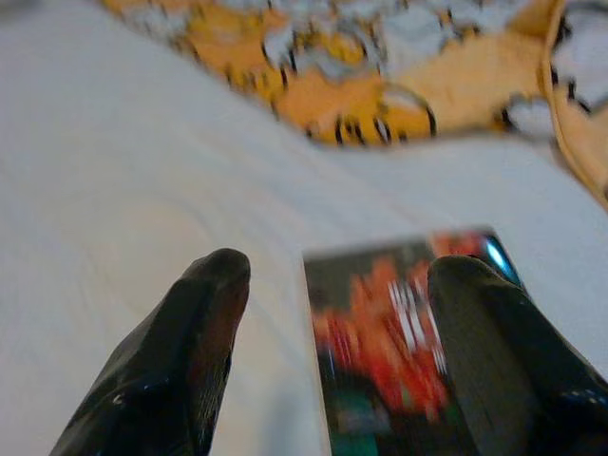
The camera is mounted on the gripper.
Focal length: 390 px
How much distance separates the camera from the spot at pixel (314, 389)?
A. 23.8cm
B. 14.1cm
A

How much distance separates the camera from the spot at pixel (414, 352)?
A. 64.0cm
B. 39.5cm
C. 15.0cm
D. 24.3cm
D

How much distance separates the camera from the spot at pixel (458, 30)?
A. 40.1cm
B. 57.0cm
B

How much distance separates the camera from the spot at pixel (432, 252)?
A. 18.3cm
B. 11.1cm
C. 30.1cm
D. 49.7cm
C

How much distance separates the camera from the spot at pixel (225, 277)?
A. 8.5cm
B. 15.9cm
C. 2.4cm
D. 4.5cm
A

